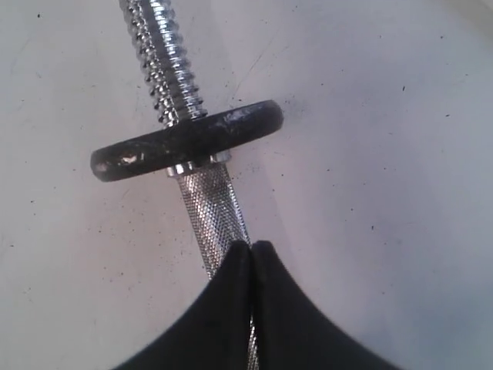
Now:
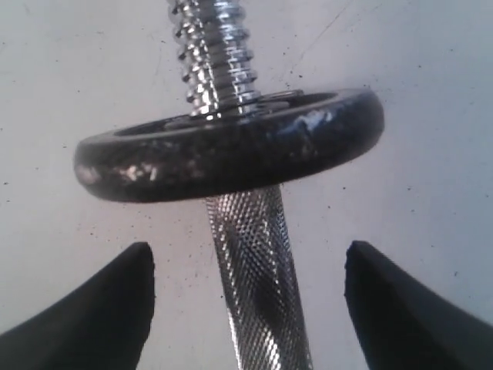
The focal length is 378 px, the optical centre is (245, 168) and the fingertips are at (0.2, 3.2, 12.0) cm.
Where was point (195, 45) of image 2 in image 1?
[160, 85]
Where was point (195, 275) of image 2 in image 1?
[181, 253]
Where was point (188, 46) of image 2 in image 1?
[155, 86]
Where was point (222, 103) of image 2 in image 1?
[181, 118]
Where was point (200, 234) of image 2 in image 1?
[181, 222]
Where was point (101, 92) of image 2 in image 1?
[97, 126]
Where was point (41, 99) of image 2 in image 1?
[53, 136]
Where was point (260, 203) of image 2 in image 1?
[213, 178]
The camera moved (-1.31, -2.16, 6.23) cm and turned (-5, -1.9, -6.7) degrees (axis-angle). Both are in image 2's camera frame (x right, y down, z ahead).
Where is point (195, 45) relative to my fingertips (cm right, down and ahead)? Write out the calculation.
Match in image 1: (160, 85)
Lens distortion: small, but the point shifts too little to triangulate reliably
Depth ≈ 10.8 cm
Right of the camera = (x − centre x) × depth / focal length = (195 − 245) × 10.8 / 378 = -1.4 cm
Down from the camera = (y − centre y) × depth / focal length = (45 − 168) × 10.8 / 378 = -3.5 cm
Offset = (right, down, depth) − fingertips = (-1.4, -3.5, 10.8) − (0.2, 3.2, 12.0) = (-1.6, -6.7, -1.2) cm
Between the fingers? no
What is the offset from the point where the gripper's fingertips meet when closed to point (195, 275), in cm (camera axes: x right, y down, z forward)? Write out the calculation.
Match in image 1: (181, 253)
Lens distortion: small
Corrected for the turn = (181, 253) rotated by (5, 1.9, 6.7) degrees = (187, 212)
Parallax in y = 212 − 275 = -63 px
Pixels from centre = 212 − 168 = 44 px
Depth = (focal length × move down − pixels from centre × move ahead) / parallax = (378 × (-2.16) − 44 × 6.23) / (-63) = (-816.48 − 274.12) / (-63) = -1090.6 / (-63) = 17.3 cm
Right of the camera = (x − centre x) × depth / focal length = (195 − 245) × 17.3 / 378 = -2.3 cm
Down from the camera = (y − centre y) × depth / focal length = (275 − 168) × 17.3 / 378 = 4.9 cm
Offset = (right, down, depth) − fingertips = (-2.3, 4.9, 17.3) − (0.2, 3.2, 12.0) = (-2.5, 1.7, 5.3) cm
Between the fingers? no
